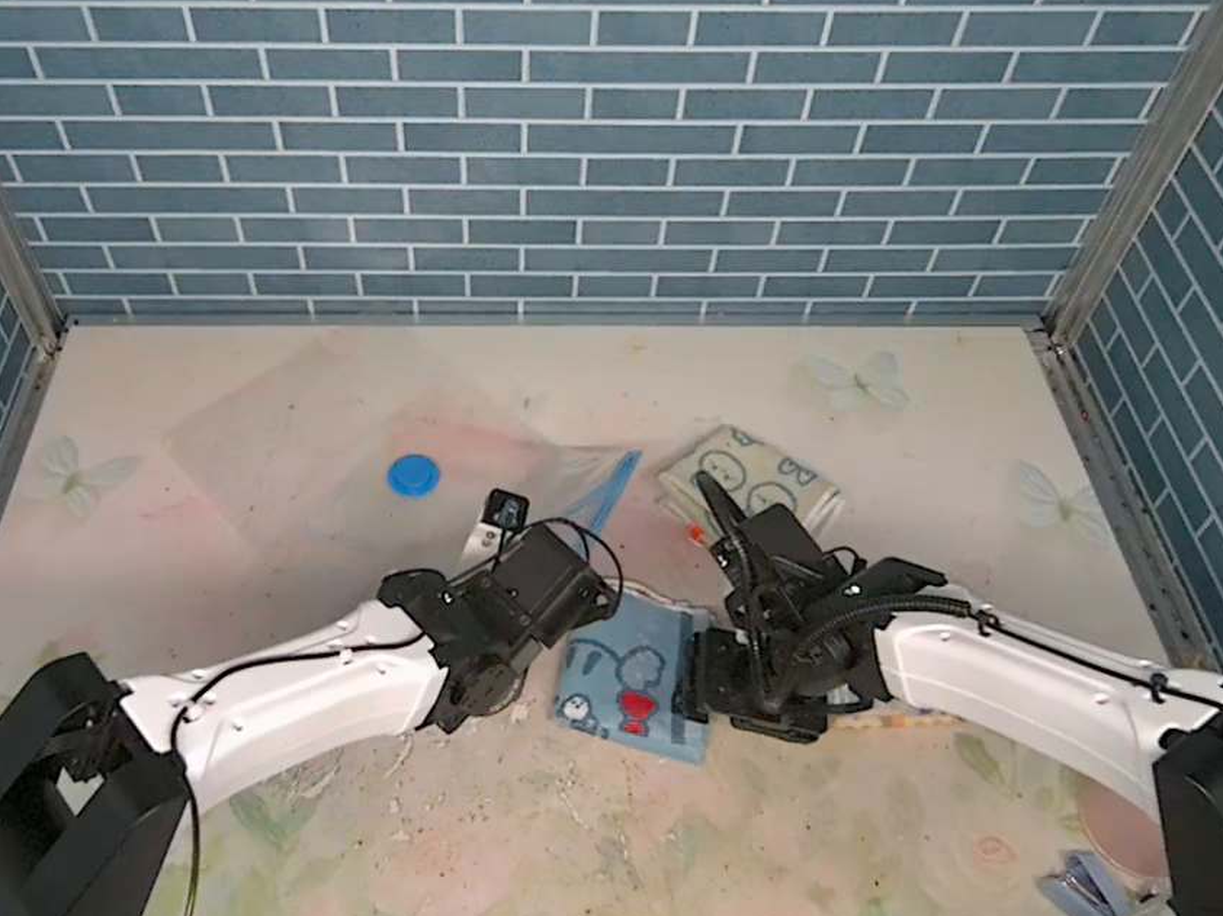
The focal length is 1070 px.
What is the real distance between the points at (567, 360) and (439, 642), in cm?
66.0
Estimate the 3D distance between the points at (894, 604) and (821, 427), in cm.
53.1
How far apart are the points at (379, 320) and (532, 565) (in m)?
0.637
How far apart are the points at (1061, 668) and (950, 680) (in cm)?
6.5
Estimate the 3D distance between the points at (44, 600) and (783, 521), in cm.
69.6
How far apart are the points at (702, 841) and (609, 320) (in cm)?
60.7
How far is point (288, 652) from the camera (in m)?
0.549
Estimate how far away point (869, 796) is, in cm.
89.0
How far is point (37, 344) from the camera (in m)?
1.270
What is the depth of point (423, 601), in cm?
62.9
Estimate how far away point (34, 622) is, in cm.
99.6
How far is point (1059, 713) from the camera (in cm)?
53.1
